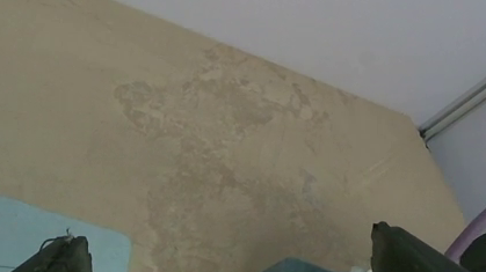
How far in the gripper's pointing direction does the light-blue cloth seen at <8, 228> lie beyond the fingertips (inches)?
8 in.

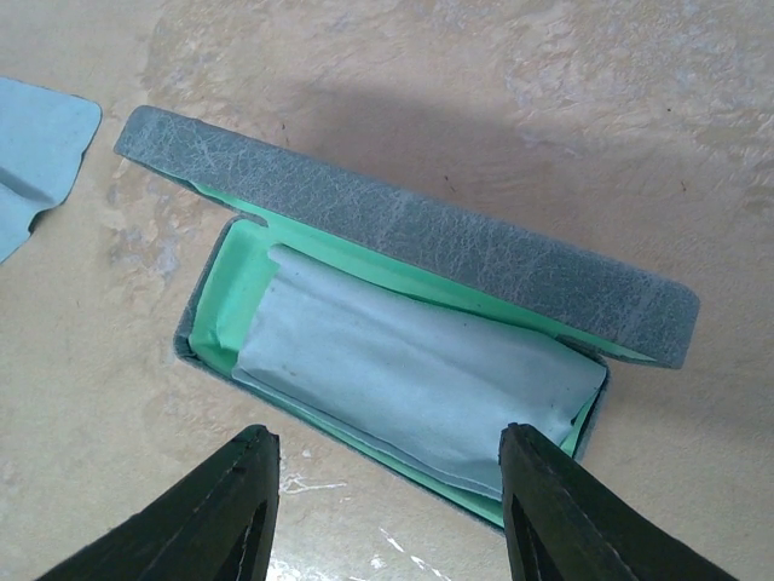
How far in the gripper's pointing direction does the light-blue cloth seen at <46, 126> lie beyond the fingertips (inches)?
8 in.

